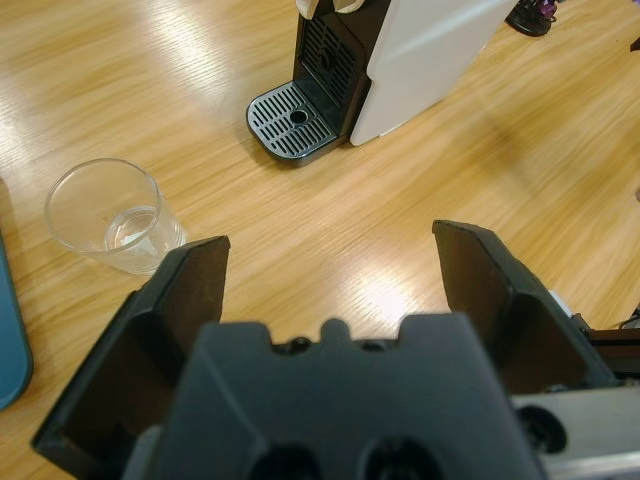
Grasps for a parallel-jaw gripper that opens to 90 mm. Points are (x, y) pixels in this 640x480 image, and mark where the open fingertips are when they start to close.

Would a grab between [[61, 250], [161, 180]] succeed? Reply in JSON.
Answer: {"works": true}

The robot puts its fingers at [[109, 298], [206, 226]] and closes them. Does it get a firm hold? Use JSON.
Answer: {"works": false, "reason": "slips"}

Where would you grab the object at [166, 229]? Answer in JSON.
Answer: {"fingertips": [[63, 256], [161, 178]]}

